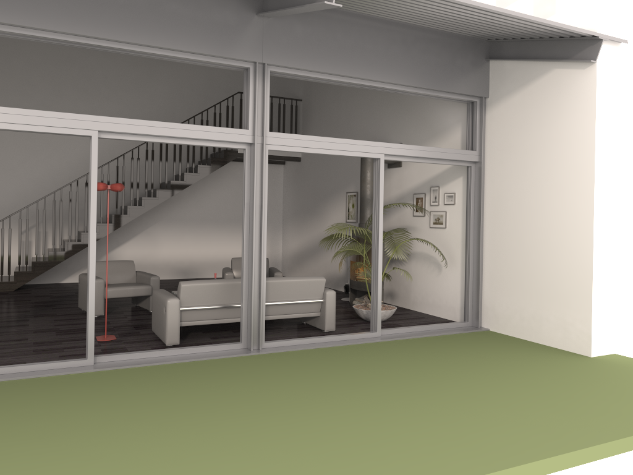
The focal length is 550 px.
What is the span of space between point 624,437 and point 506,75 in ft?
15.4

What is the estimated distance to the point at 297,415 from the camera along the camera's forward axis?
3.99 meters

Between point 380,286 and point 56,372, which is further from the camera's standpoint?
point 380,286

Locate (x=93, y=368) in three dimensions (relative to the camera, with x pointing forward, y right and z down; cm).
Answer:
(501, -204, 140)

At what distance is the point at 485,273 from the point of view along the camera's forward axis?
286 inches

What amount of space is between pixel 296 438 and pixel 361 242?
5288 millimetres

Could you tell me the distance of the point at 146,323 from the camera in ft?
23.6

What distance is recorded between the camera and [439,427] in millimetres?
3817

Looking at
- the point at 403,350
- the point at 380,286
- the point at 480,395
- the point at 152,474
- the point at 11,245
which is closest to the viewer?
the point at 152,474

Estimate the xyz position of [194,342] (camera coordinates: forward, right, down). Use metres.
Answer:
(6.19, -1.38, 1.43)

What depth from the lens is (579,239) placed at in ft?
19.8

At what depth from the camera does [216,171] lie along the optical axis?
1256 centimetres

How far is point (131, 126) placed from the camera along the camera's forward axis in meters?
5.26

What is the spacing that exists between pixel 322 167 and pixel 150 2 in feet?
21.4

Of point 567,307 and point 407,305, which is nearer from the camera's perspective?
point 567,307

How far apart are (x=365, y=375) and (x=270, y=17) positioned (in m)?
3.78

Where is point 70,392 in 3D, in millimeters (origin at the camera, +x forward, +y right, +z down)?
(4412, -1979, 1418)

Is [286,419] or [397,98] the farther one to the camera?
[397,98]

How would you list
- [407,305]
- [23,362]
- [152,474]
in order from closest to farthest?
[152,474]
[23,362]
[407,305]

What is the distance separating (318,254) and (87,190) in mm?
4735

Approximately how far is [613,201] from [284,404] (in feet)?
14.0

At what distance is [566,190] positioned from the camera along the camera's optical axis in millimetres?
6181

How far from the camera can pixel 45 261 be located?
33.1 ft
